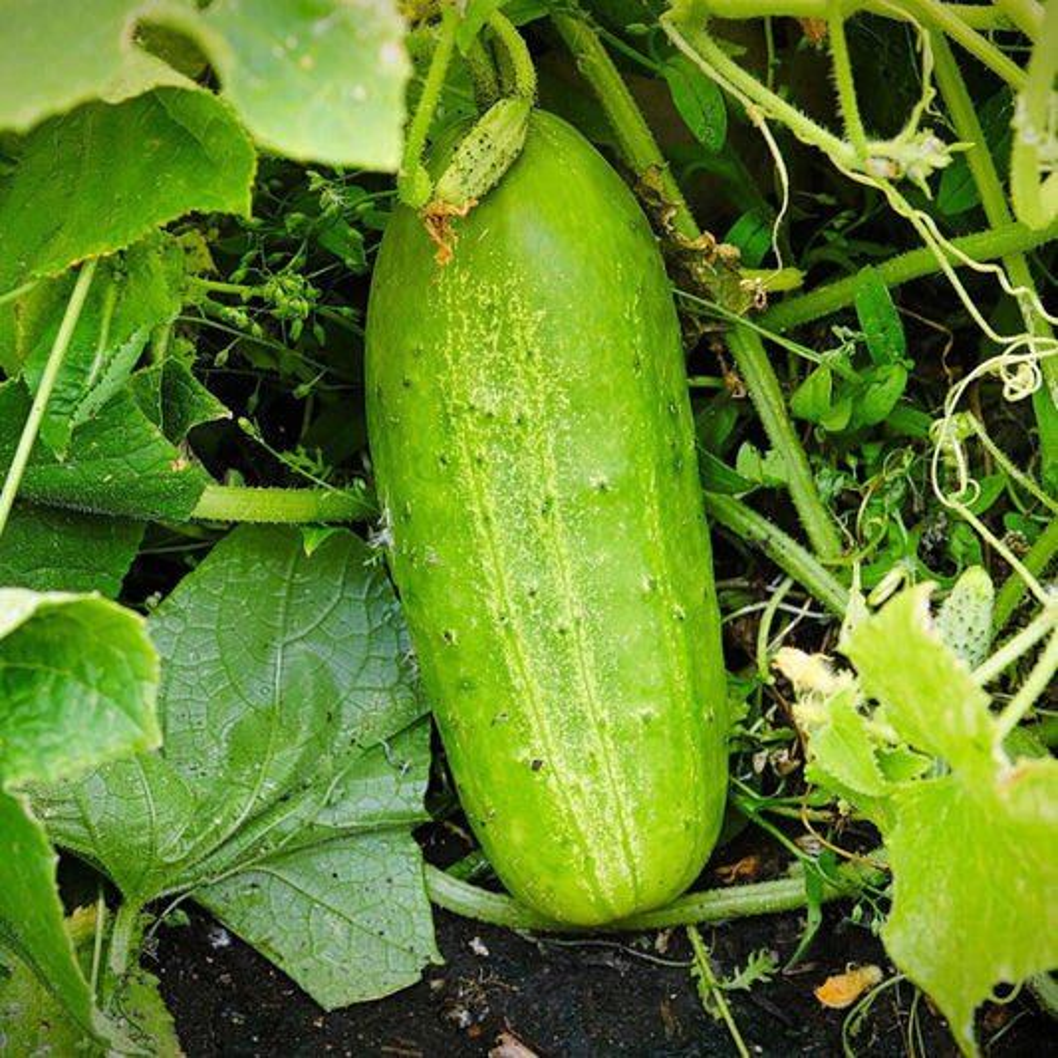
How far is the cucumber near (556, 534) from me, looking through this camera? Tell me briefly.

The z-distance from the camera to the cucumber near (556, 534) is 551 millimetres.

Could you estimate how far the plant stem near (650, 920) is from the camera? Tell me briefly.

The depth of the plant stem near (650, 920) is 602 millimetres.

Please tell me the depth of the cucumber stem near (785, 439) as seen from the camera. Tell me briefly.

From where the picture was taken, the cucumber stem near (785, 439) is about 597 millimetres away.

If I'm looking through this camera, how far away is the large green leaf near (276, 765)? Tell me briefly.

The range from the camera to the large green leaf near (276, 765) is 611 millimetres.

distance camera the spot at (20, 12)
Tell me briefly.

The z-distance from the camera to the spot at (20, 12) is 431 millimetres.

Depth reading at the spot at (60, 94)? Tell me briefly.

The spot at (60, 94) appears at a camera distance of 422 millimetres.

